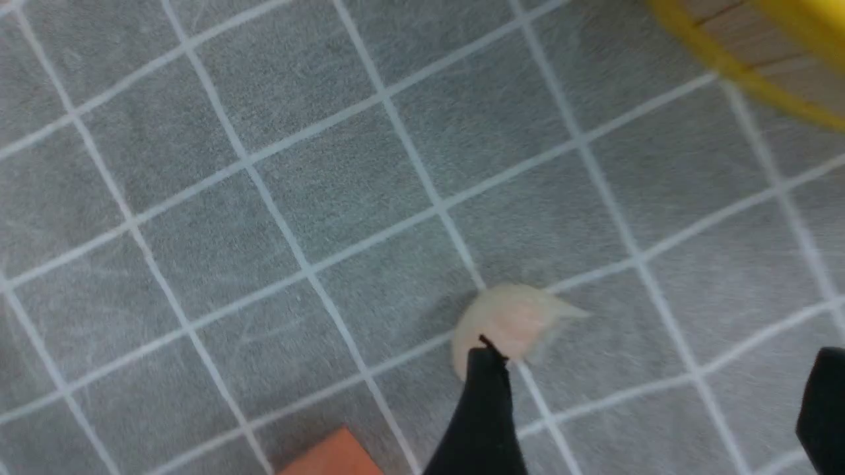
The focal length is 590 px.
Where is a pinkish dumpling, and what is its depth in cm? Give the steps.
Location: (519, 316)
Edge pixels: (450, 339), (579, 308)
Span in pixels = √((579 - 450)² + (339 - 308)²) = 133 px
Actual span ≈ 4.2 cm
Depth = focal length · actual span / span in pixels = 590 · 4.2 / 133 = 18.6 cm
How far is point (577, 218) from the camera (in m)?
0.183
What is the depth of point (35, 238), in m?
0.201
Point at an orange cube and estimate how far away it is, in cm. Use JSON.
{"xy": [333, 455], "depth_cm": 18.8}
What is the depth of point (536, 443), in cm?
8.4
